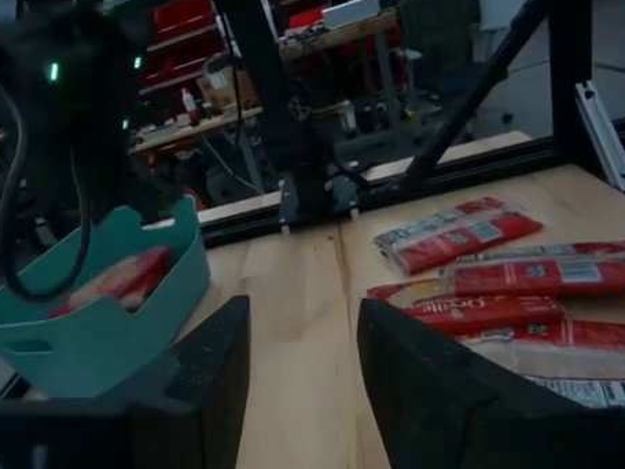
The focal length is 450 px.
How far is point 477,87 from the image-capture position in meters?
0.64

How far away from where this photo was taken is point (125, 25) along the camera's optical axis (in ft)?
1.06

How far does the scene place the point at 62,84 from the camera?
0.28 meters

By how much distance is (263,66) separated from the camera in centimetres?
57.4

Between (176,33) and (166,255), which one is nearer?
(166,255)

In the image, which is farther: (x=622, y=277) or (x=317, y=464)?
(x=622, y=277)

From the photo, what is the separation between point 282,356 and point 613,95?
3.68m

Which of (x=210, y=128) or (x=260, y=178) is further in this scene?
(x=260, y=178)

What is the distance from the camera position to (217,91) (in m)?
2.96

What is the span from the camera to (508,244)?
0.52 m

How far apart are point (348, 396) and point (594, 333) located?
0.19m

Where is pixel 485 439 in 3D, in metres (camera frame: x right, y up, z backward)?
(0.022, -0.026, -0.058)

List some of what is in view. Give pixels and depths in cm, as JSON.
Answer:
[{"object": "tub", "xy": [96, 328], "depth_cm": 39.7}]

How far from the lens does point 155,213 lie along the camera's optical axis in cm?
37.9

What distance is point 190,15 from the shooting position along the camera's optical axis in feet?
10.27

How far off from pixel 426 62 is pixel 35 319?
3460mm

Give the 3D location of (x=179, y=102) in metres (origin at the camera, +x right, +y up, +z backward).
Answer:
(-0.980, 0.966, -3.190)

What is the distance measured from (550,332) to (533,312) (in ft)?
0.06
